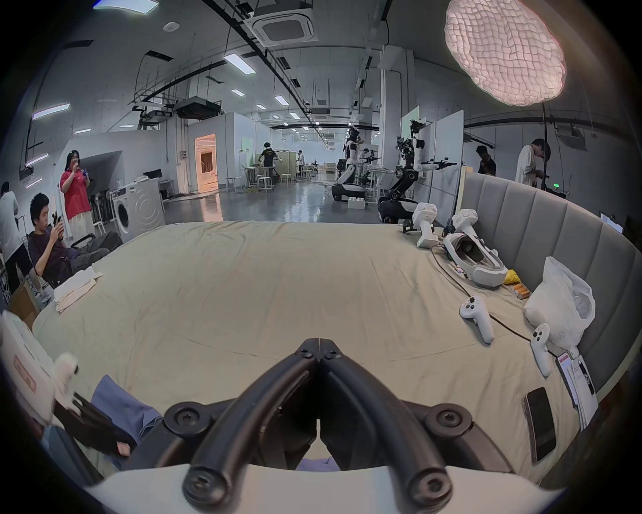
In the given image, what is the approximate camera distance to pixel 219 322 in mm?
348

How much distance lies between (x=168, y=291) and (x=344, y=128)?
716.4 cm

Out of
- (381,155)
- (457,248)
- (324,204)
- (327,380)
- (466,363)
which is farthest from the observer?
(381,155)

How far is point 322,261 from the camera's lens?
596mm

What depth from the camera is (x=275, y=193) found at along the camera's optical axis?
474.7 cm

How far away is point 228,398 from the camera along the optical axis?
0.212 metres

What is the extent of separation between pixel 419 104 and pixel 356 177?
3.947 meters

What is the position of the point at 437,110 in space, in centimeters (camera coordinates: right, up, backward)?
(390.7, 493.7, -430.2)

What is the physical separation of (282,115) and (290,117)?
300 mm

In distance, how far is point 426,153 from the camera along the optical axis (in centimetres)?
279.6

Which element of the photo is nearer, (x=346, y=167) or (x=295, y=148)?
(x=346, y=167)

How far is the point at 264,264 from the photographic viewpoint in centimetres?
56.9

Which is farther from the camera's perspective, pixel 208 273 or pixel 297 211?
pixel 297 211

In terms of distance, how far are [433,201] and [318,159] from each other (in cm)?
461.1

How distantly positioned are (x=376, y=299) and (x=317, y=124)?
23.896 ft

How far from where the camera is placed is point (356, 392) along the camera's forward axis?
0.206 ft

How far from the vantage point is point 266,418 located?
49 millimetres

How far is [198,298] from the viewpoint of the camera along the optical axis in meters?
0.408

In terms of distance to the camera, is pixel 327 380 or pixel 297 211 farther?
pixel 297 211

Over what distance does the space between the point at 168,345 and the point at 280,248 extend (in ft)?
1.594

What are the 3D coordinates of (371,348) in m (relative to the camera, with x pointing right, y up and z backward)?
(0.092, -0.165, -0.313)

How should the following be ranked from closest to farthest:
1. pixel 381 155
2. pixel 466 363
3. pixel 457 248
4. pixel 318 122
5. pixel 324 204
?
pixel 466 363 → pixel 457 248 → pixel 324 204 → pixel 381 155 → pixel 318 122

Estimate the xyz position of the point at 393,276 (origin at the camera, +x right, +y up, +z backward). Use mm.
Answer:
(208, -56, -523)
